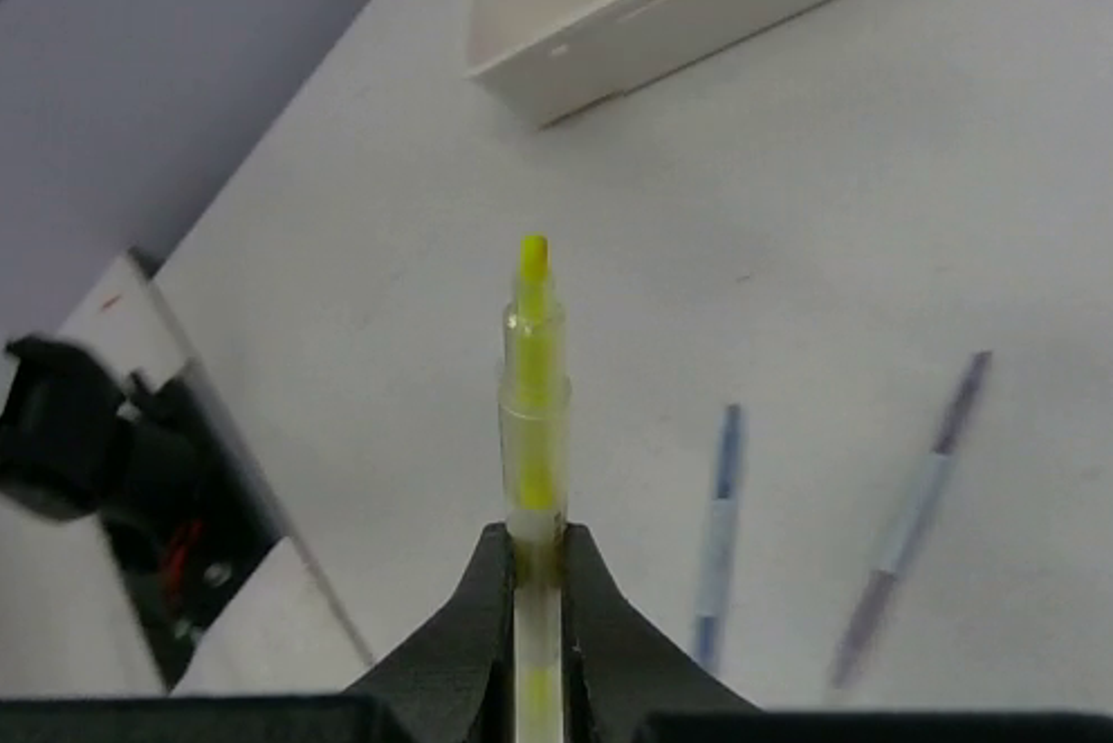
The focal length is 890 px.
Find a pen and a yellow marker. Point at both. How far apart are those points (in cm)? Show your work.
Pen: pixel (900, 546), depth ≈ 32.3 cm
Yellow marker: pixel (530, 384), depth ≈ 11.4 cm
Offset in the image plane ≈ 14.1 cm
Depth offset = 32.3 - 11.4 = 20.9 cm
Total distance = √(offset in the image plane² + depth offset²) = √(14.1² + 20.9²) = 25.2 cm
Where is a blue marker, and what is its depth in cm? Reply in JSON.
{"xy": [716, 564], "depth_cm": 36.0}
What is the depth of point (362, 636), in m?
0.450
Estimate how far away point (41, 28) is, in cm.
62.9
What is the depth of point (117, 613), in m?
0.571
